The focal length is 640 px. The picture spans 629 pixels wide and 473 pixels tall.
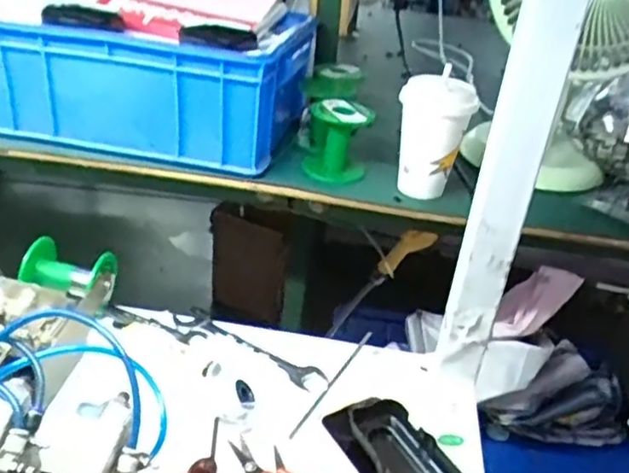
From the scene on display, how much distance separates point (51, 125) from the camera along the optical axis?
0.690m

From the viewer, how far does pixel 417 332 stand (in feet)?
3.302

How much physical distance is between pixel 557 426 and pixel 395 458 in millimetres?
549

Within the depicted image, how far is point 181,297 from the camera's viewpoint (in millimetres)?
1855

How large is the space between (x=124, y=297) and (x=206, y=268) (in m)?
0.247

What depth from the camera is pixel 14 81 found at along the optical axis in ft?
2.203

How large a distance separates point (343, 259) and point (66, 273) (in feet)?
2.846

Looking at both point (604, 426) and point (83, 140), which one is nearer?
point (83, 140)

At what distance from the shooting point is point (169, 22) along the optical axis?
716mm

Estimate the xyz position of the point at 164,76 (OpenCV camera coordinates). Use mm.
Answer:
(-148, -157, 634)

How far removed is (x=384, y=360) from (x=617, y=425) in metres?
0.591

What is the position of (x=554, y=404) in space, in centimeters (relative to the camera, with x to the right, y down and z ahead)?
(35.7, 24.9, 95.8)

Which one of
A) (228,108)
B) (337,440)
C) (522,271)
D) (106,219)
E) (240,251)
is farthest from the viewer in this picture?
(106,219)

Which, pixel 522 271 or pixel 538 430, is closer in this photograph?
pixel 522 271

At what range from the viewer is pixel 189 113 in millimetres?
645

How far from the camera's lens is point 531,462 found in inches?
40.64

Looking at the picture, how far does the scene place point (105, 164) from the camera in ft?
2.261

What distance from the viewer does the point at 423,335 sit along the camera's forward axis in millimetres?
1007

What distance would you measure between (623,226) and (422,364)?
24.9 centimetres

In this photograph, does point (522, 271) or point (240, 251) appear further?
point (240, 251)

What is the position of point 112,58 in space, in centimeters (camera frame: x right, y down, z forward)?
(-20.0, -17.6, 63.9)

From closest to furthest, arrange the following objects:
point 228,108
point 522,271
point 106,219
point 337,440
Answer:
point 337,440 → point 228,108 → point 522,271 → point 106,219

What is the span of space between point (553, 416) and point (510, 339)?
0.521 feet
